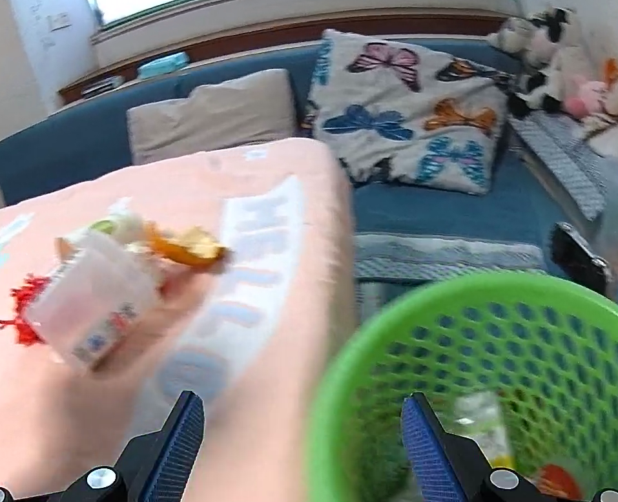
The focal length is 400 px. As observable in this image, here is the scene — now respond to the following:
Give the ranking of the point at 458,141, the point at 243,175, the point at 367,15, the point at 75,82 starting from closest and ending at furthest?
the point at 243,175 < the point at 458,141 < the point at 367,15 < the point at 75,82

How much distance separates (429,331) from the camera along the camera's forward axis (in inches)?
11.15

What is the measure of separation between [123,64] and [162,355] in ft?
5.669

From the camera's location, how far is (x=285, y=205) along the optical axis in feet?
1.457

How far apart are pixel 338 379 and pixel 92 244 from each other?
21.2 centimetres

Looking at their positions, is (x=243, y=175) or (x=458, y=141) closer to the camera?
(x=243, y=175)

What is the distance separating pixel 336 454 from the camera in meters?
0.194

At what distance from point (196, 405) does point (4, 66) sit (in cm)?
202.8

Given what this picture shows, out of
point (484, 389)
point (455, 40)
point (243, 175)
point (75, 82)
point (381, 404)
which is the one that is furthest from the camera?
point (75, 82)

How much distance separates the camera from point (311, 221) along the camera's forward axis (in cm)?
40.6

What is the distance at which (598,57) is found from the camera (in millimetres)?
811

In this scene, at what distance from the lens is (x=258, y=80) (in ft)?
3.852

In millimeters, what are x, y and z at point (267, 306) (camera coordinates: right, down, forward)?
(-33, 44, 317)

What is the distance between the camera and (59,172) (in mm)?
1407

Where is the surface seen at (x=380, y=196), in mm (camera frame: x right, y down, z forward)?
(187, -145, 1036)

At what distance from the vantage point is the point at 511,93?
1.045 metres

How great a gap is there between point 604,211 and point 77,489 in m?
0.815

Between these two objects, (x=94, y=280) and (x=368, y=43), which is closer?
(x=94, y=280)

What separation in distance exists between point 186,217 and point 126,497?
42.4 centimetres

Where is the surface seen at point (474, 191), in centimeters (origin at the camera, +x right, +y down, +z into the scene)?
(43.3, -16.5, 98.0)

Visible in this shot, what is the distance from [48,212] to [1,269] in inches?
5.92

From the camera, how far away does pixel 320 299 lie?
314mm

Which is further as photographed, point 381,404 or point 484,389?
point 484,389
